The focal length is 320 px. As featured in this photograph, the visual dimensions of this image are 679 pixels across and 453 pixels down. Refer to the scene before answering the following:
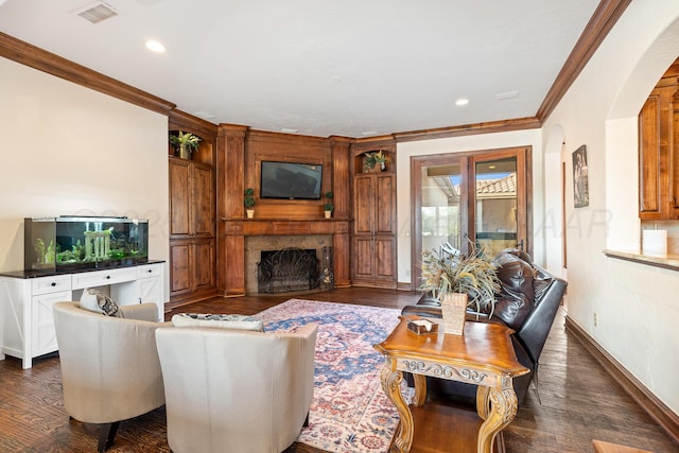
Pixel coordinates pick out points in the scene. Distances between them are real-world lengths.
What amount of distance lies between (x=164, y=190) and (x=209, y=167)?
1.15 metres

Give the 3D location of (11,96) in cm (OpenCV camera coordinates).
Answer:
(-319, -127, 316)

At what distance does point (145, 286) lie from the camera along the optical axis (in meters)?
4.00

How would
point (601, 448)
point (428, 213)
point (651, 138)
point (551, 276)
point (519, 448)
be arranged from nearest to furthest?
point (601, 448) → point (519, 448) → point (551, 276) → point (651, 138) → point (428, 213)

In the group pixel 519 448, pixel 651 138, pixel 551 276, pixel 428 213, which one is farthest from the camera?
pixel 428 213

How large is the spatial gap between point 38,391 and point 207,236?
133 inches

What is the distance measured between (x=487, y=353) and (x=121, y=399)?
2016mm

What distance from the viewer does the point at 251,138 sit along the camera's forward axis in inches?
241

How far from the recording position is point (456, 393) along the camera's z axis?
7.41 ft

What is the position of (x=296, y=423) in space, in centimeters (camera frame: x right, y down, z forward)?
(-23, 106, 174)

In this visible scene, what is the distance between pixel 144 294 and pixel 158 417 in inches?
86.8

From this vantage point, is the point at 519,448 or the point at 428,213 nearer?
the point at 519,448

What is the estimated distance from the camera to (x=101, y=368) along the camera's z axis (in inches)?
72.5

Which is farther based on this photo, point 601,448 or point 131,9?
point 131,9

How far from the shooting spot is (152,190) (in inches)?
181

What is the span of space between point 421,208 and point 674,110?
12.3 feet

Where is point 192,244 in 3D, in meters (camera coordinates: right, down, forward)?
(-2.44, 0.30, 5.39)

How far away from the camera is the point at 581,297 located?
140 inches

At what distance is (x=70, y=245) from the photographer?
332 centimetres

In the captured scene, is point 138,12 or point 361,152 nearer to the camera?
point 138,12

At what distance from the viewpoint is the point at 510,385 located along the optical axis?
142 cm

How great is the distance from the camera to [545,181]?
5328 millimetres

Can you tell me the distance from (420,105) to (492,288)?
3737 mm
